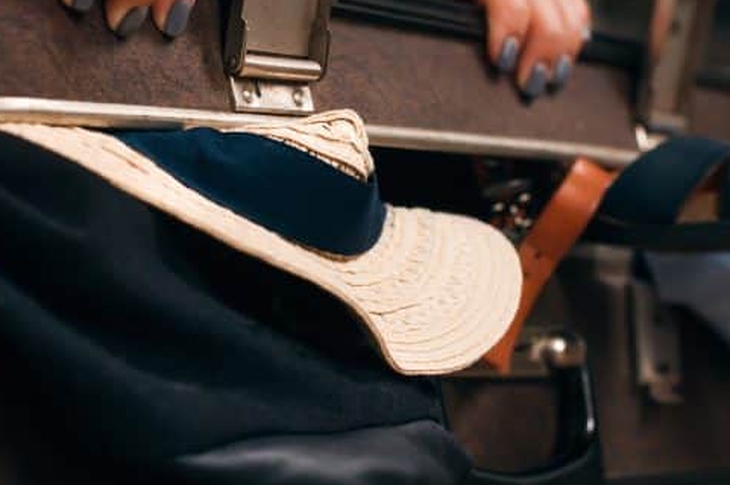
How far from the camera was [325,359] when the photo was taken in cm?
78

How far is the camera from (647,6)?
3.72 metres

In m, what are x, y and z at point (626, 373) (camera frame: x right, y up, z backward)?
(0.16, -0.08, -1.13)

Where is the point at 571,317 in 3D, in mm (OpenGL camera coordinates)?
(124, -45, -1074)

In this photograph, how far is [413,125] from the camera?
3.16 feet

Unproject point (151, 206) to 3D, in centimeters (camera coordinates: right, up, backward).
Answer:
(-9, 1, -74)

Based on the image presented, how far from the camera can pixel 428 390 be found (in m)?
0.83

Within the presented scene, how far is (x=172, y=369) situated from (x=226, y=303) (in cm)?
7

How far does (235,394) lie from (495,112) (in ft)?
1.19

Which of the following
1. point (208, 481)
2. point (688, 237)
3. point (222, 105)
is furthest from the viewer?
point (688, 237)

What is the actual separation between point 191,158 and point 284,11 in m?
0.12

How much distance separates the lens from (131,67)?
79cm

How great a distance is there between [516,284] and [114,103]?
0.24 meters

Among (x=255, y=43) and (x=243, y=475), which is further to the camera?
(x=255, y=43)

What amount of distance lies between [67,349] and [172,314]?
47 millimetres

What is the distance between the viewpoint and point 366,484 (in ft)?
2.37

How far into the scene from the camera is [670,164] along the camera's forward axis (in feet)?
3.28

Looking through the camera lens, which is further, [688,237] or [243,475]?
[688,237]

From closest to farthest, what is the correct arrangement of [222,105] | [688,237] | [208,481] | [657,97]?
1. [208,481]
2. [222,105]
3. [688,237]
4. [657,97]

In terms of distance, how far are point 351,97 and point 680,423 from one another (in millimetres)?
387

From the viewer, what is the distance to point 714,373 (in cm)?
122

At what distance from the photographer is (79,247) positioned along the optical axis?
69cm

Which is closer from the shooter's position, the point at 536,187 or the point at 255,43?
the point at 255,43
